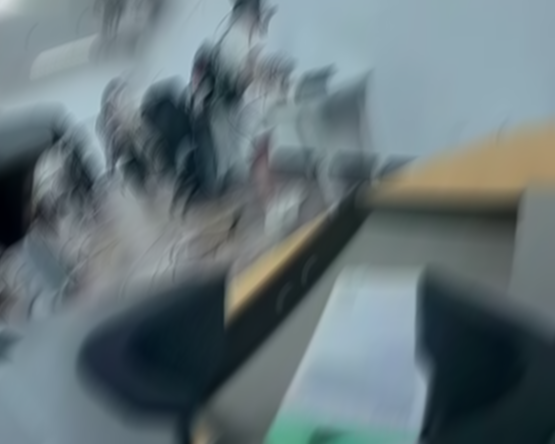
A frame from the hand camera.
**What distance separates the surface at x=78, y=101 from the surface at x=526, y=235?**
~6.28 m

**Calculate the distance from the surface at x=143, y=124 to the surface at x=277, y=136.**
~1.25 m

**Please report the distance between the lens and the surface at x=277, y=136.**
~2.54 m

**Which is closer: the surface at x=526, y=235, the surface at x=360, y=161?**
the surface at x=526, y=235

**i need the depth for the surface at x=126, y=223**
~2.86 m

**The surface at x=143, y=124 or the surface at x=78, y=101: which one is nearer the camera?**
the surface at x=143, y=124

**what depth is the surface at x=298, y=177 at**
~2.30 m

